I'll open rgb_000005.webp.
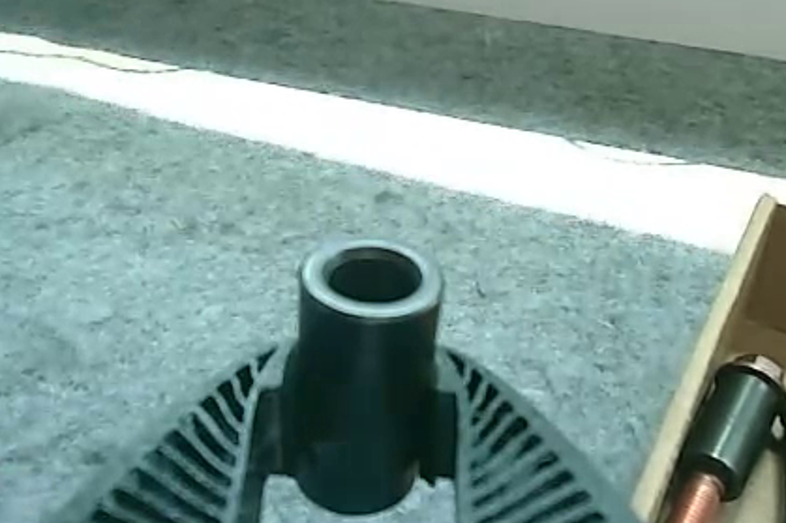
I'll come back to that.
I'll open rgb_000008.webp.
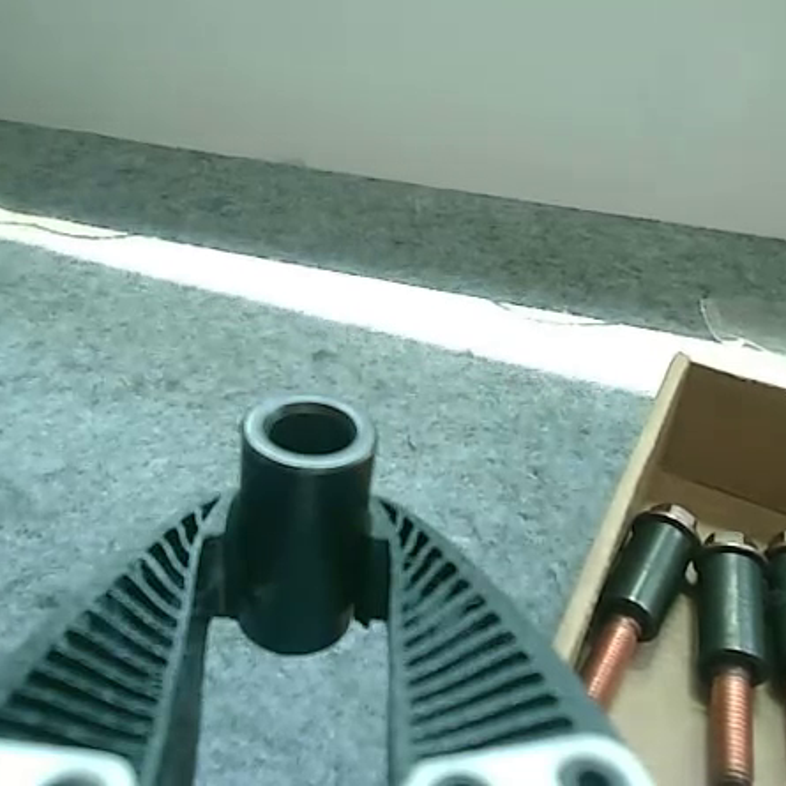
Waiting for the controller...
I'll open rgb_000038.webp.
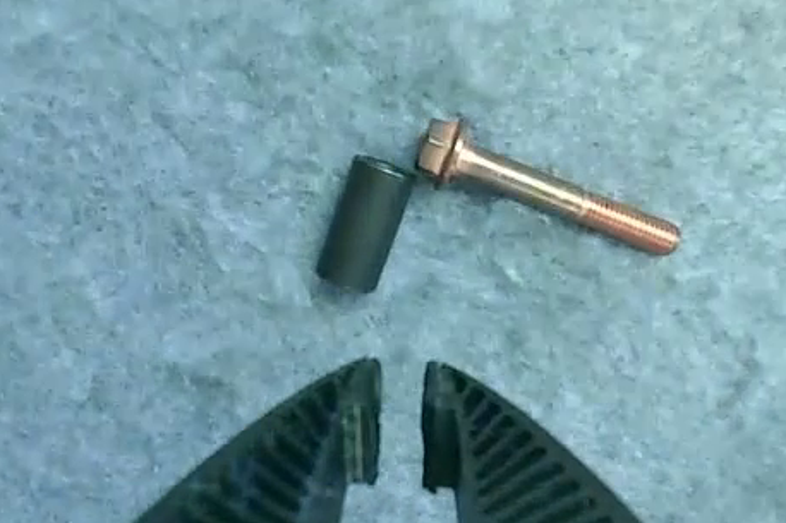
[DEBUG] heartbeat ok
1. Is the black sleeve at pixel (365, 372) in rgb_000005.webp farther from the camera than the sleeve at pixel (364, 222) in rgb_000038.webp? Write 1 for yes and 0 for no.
0
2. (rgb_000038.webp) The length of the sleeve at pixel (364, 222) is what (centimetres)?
3.7
